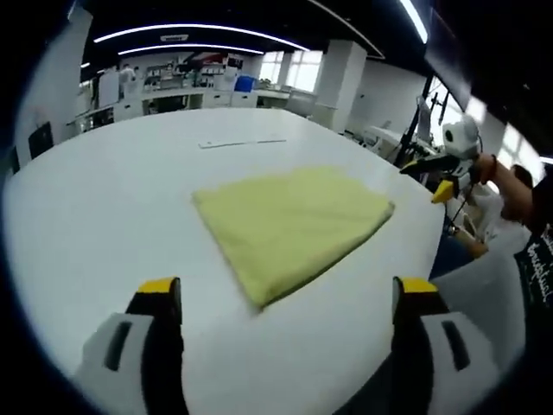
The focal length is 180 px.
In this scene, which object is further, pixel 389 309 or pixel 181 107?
pixel 181 107

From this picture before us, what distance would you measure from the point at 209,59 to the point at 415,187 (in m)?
7.032

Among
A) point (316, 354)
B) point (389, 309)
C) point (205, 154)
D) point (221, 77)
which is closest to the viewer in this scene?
point (316, 354)

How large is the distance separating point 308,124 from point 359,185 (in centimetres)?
63.6

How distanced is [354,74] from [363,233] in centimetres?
501.1

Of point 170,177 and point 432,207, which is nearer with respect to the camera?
point 170,177

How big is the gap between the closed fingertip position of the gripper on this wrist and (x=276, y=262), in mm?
101

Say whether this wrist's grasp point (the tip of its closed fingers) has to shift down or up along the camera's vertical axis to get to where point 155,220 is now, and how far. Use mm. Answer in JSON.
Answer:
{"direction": "up", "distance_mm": 25}

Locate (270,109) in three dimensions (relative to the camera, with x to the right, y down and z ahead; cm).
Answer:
(-10.3, -64.6, 113.7)

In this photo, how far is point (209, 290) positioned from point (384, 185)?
53.3 cm

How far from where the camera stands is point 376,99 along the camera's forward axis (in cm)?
405.7

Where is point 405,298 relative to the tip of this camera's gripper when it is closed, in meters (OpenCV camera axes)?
(0.064, -0.002, -0.055)

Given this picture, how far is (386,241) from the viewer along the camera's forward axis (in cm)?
29.7

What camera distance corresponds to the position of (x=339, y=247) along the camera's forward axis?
0.862ft

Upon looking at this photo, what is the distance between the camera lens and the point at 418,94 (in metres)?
3.142

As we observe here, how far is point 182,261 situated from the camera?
191 millimetres

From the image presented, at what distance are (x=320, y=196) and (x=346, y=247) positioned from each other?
129mm

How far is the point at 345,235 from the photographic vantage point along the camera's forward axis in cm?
28.6

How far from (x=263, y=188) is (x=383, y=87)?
5.455 m

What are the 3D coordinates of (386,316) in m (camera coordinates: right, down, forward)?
(0.133, 0.148, 0.177)

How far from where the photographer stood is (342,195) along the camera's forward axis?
1.263 feet

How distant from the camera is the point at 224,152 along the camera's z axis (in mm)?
449

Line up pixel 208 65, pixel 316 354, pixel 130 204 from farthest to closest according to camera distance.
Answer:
1. pixel 208 65
2. pixel 130 204
3. pixel 316 354

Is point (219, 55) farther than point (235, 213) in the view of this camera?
Yes

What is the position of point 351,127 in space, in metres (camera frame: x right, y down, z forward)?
(1.985, -2.275, 4.894)

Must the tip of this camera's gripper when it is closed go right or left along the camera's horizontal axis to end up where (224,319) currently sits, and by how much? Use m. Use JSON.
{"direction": "left", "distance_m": 0.059}

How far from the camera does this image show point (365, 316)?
0.580 feet
